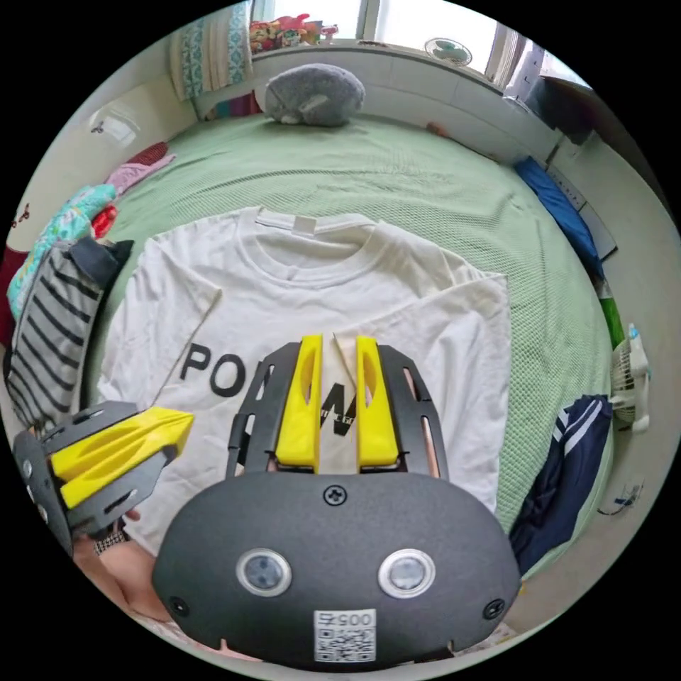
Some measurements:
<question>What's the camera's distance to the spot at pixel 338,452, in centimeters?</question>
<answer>18.5</answer>
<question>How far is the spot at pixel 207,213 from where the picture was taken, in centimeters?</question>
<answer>29.3</answer>
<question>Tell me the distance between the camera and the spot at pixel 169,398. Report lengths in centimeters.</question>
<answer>19.7</answer>
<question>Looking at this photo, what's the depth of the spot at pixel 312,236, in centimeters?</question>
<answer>26.4</answer>
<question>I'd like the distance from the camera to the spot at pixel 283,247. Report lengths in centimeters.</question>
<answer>26.2</answer>
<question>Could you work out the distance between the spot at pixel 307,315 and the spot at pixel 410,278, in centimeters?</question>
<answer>14.4</answer>
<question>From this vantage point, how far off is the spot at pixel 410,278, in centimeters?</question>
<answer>24.9</answer>
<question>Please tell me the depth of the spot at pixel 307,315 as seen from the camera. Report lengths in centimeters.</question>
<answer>23.5</answer>
